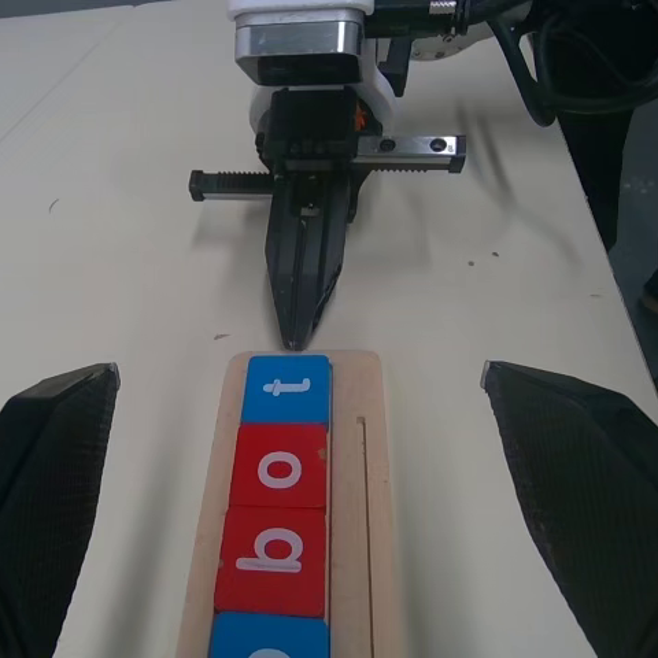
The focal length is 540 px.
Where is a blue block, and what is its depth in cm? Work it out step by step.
Position in the image: (240, 634)
Edge pixels: (213, 635), (328, 635)
Size in pixels = 328 - 213 = 115 px
True size ~ 3.0 cm
Distance from the camera = focal length * true size / size in pixels = 540 * 3.0 / 115 = 14.1 cm
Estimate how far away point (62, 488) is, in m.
0.075
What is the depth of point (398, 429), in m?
0.202
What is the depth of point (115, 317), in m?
0.263
